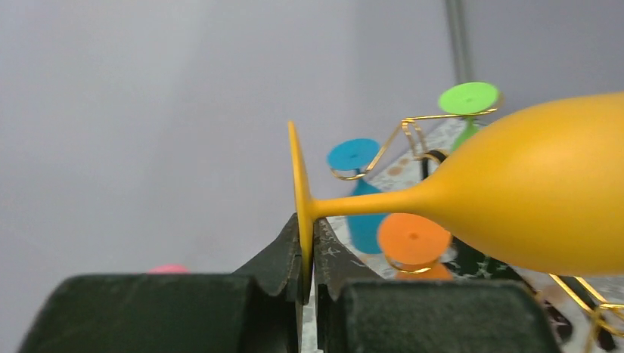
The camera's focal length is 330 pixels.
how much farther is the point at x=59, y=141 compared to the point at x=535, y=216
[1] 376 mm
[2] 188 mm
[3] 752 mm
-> 1
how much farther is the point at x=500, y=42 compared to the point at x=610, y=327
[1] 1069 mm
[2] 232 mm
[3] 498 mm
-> 3
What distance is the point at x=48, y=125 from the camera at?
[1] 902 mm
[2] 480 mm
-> 2
